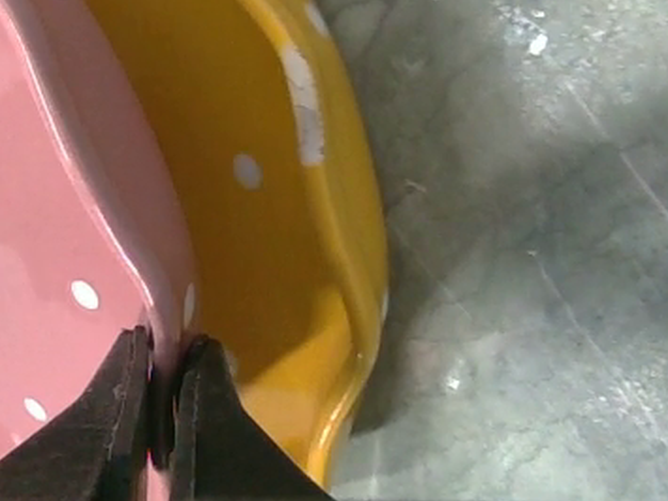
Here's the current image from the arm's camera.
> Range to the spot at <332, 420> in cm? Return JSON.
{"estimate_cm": 15.5}
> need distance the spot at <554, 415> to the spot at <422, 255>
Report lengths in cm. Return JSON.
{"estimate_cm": 3.6}
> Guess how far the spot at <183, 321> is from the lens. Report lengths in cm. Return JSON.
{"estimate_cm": 12.9}
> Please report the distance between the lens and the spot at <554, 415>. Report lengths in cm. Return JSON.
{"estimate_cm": 15.1}
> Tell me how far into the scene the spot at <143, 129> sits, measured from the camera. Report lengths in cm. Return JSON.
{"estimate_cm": 12.9}
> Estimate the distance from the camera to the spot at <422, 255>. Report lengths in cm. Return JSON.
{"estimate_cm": 15.5}
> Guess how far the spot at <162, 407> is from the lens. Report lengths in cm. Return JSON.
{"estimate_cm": 10.2}
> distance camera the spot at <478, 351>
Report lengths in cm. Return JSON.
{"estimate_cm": 15.6}
